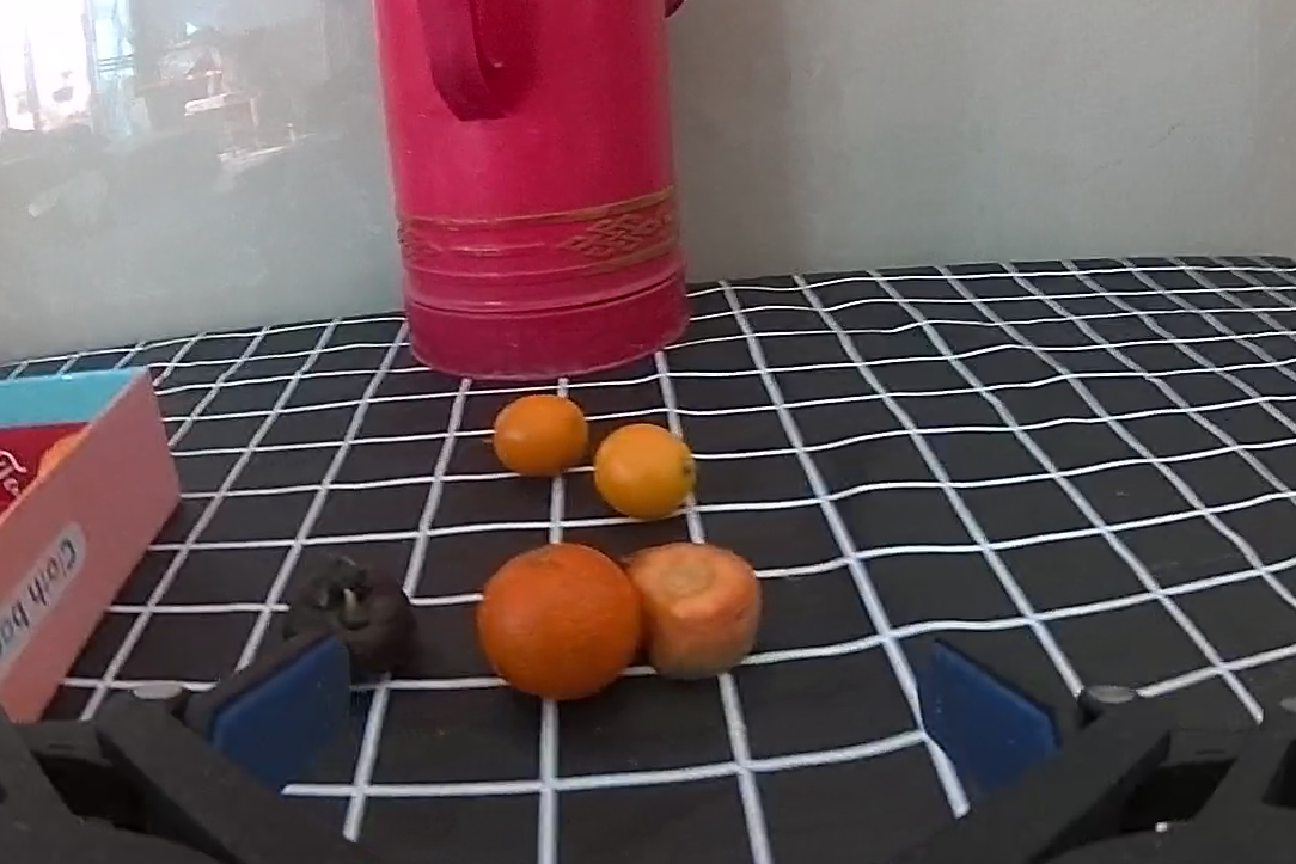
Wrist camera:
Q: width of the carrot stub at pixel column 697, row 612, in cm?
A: 3.1
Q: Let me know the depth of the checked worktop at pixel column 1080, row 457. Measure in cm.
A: 31.2
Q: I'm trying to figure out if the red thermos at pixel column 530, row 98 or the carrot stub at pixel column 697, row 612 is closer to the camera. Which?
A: carrot stub
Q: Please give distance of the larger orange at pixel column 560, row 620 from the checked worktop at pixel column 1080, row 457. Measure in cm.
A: 21.8
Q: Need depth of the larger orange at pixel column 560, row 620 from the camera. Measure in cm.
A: 20.9
